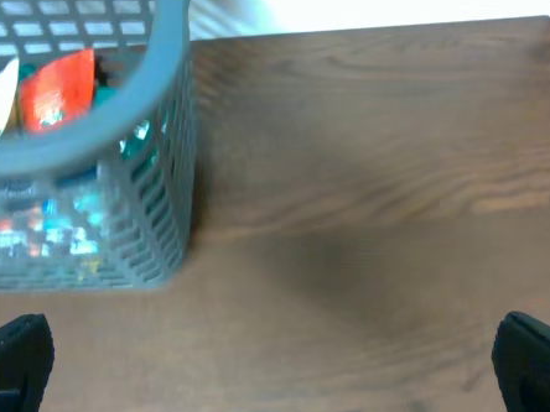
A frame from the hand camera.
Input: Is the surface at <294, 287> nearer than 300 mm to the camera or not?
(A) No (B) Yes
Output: A
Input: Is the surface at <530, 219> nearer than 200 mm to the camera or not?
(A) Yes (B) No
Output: B
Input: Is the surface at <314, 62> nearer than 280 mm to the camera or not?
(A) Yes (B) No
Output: B
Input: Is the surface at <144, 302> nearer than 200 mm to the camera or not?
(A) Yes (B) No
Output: B
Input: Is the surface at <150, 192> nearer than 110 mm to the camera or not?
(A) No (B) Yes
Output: A
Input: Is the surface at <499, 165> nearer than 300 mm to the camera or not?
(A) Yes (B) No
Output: B
